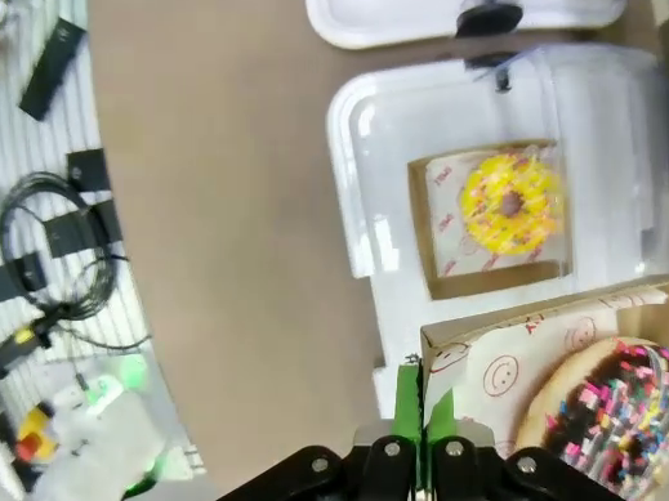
Question: In terms of distance to the camera, which is greater: the yellow donut located at (509, 200) or the sprinkled donut located at (612, 425)?
Answer: the yellow donut

Question: Teleop here, how wide is the yellow donut located at (509, 200) so I can set the jaws? In m, please.
Answer: 0.092 metres

